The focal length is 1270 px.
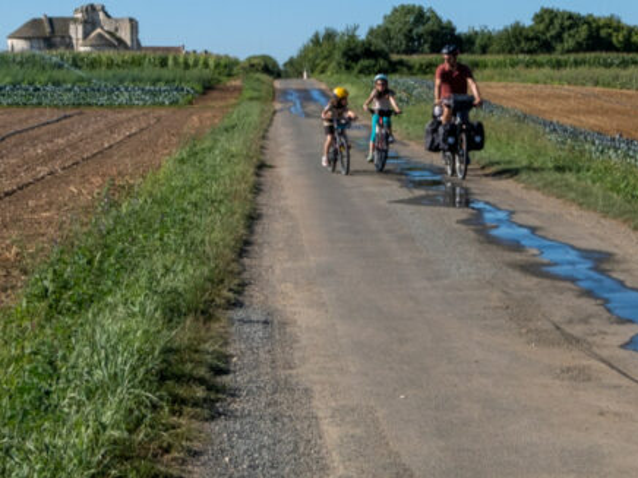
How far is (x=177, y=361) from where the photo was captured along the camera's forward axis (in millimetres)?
8119

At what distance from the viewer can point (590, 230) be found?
14963mm

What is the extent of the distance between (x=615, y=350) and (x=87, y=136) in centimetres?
3162

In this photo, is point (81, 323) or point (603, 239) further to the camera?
point (603, 239)

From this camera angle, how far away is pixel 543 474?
19.6ft

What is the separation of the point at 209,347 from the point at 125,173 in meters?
16.6

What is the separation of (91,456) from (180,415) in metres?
1.29

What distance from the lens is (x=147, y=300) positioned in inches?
367

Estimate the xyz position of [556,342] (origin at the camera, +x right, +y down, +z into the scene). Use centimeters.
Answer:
(167, 73, 892)

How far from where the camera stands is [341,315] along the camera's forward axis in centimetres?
1001

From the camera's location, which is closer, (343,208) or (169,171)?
(343,208)

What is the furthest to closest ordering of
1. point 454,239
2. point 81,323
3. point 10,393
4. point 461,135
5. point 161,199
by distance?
point 461,135 → point 161,199 → point 454,239 → point 81,323 → point 10,393

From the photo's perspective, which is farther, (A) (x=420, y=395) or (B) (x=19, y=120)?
(B) (x=19, y=120)

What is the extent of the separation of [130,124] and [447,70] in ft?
88.3

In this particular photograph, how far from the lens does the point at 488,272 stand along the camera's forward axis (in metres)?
11.9

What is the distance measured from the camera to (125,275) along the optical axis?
11.1 meters

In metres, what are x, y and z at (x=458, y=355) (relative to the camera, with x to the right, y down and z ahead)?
(0.93, 0.78, 8.50)

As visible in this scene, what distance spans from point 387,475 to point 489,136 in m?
23.6

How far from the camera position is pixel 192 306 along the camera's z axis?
9.92 meters

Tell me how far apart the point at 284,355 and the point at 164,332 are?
0.81 m

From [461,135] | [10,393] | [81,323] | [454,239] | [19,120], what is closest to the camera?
[10,393]

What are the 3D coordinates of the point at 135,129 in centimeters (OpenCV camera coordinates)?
(-606, -365, 4233)

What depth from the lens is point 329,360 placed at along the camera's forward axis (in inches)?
334
